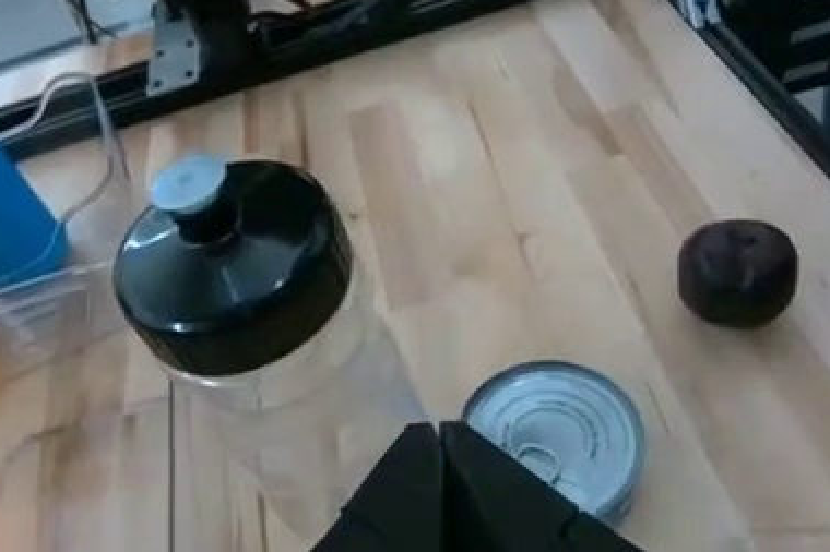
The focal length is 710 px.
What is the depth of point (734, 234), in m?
0.35
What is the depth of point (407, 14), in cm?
61.2
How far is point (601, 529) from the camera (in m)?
0.07
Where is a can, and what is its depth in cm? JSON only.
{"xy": [551, 409], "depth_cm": 33.8}
